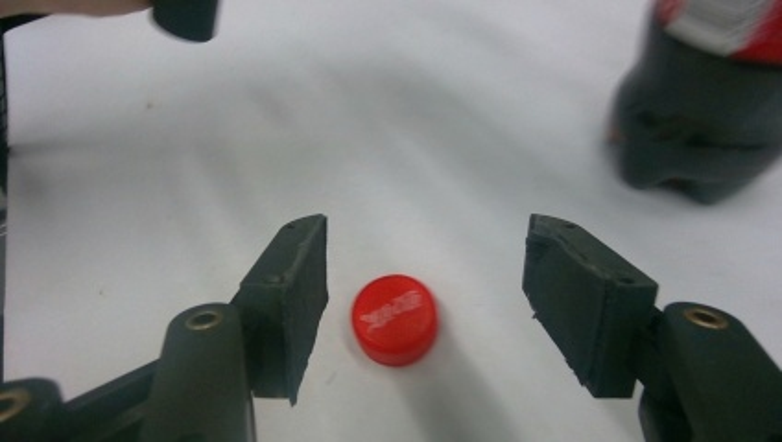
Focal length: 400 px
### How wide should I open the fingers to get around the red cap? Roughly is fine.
3 cm.

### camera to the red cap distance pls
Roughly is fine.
13 cm.

